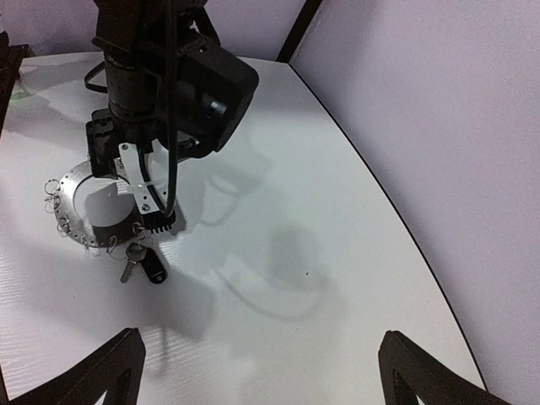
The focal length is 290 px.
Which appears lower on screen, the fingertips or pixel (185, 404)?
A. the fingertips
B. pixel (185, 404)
B.

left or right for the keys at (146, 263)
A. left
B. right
A.

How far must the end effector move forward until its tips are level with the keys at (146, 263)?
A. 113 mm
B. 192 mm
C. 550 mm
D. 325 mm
B.

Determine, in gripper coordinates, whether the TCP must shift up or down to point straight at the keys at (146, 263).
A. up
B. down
B.

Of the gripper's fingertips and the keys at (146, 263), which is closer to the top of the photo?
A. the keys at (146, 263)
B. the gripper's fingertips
A.

